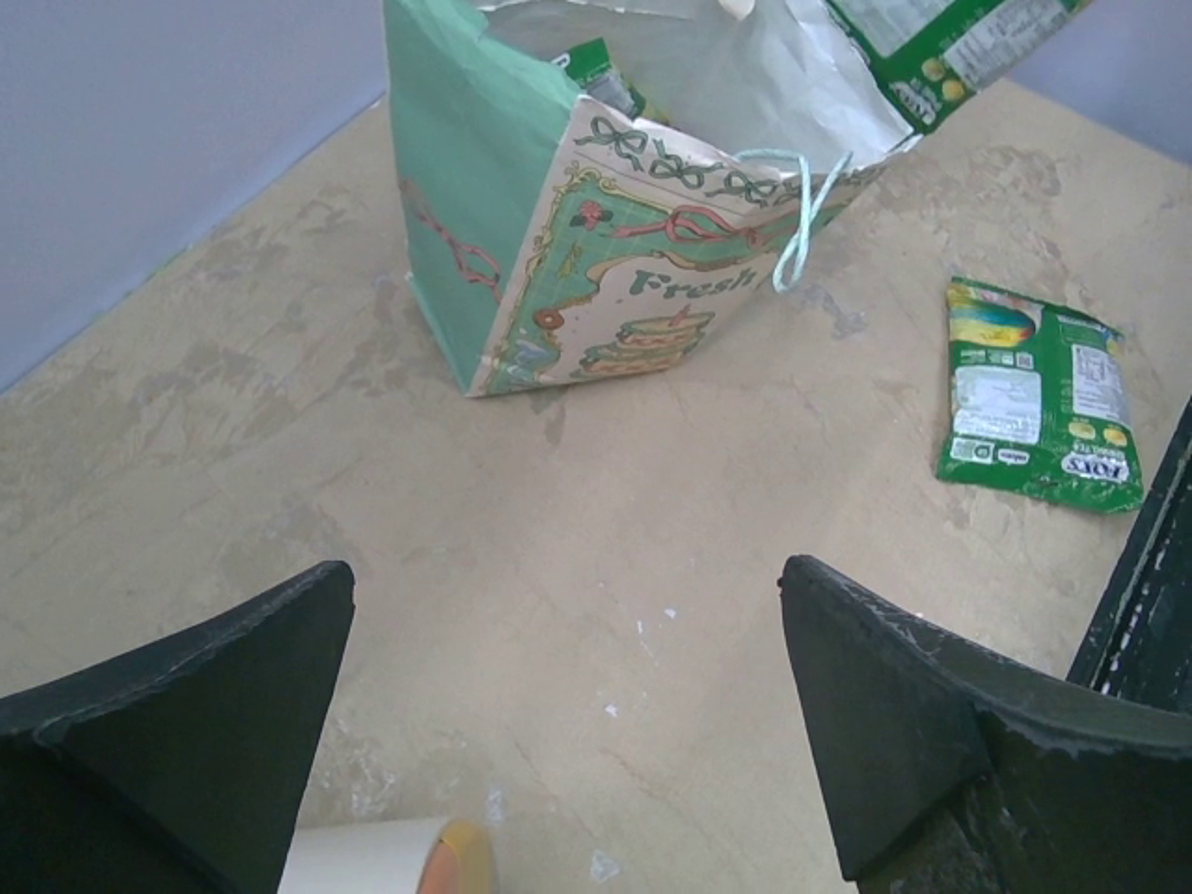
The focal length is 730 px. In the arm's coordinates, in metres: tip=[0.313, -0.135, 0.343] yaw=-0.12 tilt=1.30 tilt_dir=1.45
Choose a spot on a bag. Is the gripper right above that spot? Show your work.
Bag: at (585, 241)
Spot straight below the gripper: (580, 734)
Offset right in the picture ≈ 0.000 m
Offset up in the picture ≈ 0.222 m
Picture right, in the arm's axes = (cos(yaw), sin(yaw)) = (cos(-0.12), sin(-0.12)) = (0.993, -0.120)
Picture up, in the arm's axes = (-sin(yaw), cos(yaw)) = (0.120, 0.993)
Move = offset right × picture right + offset up × picture up = 0.000 × (0.993, -0.120) + 0.222 × (0.120, 0.993) = (0.027, 0.220) m
Goal = tip + move = (0.313, -0.135) + (0.027, 0.220) = (0.340, 0.085) m
Length of the move = √(0.027² + 0.220²) = 0.222 m
Lined up (within 0.02 m)? 0.222 ≥ 0.02, so no
